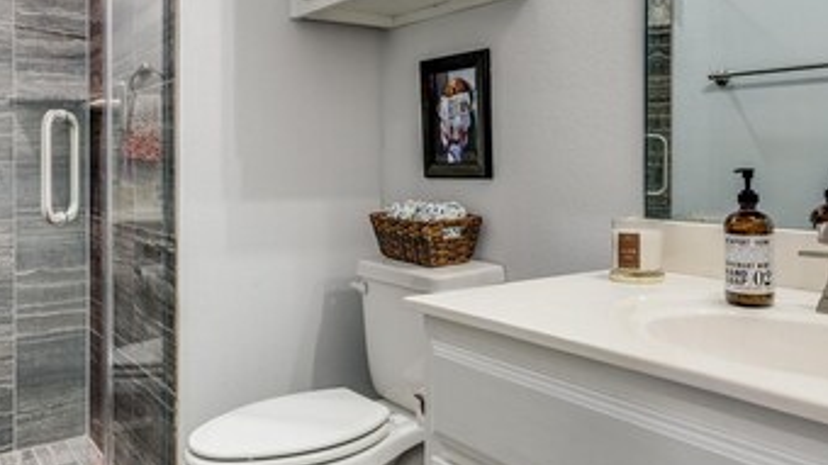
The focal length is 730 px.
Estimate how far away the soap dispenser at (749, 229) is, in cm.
112.0
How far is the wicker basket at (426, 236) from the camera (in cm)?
184.6
